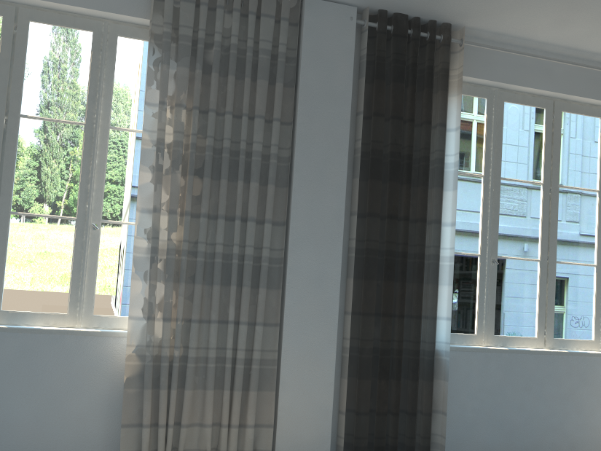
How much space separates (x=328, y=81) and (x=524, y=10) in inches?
55.7

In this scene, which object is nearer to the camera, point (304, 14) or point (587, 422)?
point (304, 14)

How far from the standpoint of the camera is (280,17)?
4.42 metres

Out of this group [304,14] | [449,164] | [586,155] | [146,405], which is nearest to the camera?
[146,405]

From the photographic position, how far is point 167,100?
4156 millimetres

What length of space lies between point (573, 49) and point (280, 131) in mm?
2431

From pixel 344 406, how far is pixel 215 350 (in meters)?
0.94

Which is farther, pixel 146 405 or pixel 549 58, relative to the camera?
pixel 549 58

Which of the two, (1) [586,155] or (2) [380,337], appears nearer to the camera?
(2) [380,337]

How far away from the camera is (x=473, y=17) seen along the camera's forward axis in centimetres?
458

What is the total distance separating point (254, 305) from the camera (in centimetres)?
418

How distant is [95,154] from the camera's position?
411 centimetres

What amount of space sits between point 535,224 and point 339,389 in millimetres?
2053

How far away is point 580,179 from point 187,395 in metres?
3.50

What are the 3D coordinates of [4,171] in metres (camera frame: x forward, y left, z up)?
(3.96, 1.81, 0.33)

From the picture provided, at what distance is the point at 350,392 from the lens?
436 centimetres

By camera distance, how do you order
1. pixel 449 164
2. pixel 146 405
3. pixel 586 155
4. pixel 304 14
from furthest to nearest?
1. pixel 586 155
2. pixel 449 164
3. pixel 304 14
4. pixel 146 405

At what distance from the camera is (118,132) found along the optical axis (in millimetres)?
4181

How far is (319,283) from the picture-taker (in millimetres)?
4258

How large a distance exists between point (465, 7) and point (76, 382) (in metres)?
3.52

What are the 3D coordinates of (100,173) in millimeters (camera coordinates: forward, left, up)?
(4120, 1271, 328)

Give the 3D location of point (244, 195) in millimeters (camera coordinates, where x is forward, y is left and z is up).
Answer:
(4230, 367, 195)

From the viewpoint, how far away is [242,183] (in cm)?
419
